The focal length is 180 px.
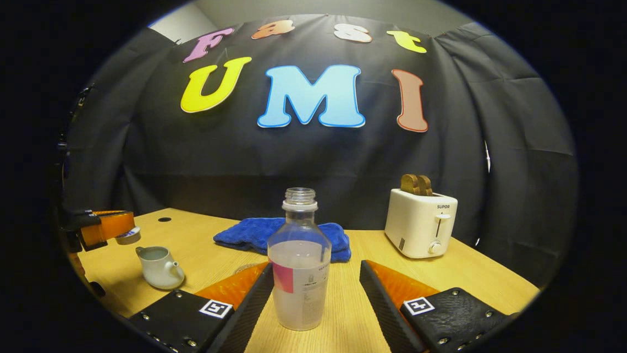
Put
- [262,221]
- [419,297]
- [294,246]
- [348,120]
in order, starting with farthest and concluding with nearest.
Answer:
1. [348,120]
2. [262,221]
3. [294,246]
4. [419,297]

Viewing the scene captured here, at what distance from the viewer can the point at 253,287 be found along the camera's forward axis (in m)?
0.090

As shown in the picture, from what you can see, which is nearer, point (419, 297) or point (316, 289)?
point (419, 297)

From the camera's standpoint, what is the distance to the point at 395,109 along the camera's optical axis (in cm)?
52.4

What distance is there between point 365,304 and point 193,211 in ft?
2.427

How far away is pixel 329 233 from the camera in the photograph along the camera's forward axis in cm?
44.6

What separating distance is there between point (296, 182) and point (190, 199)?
1.572 ft

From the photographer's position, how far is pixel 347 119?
0.545 m

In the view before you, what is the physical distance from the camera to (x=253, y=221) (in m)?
0.480

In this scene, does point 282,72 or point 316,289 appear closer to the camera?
point 316,289

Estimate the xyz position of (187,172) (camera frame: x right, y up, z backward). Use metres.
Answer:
(-0.525, 0.030, -0.596)

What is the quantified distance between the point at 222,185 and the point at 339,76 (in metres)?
0.625

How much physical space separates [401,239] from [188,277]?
466 millimetres

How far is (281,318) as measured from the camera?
0.136 metres

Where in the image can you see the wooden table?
[341,338]

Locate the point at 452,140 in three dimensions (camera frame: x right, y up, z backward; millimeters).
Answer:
(521, 169, -498)

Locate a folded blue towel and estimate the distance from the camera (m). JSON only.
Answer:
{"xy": [252, 233], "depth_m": 0.382}

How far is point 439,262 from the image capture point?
0.276 metres

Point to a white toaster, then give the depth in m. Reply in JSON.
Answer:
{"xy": [421, 223], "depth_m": 0.303}

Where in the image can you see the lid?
[127, 236]

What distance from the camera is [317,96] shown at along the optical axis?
55.3cm

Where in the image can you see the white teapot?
[157, 266]
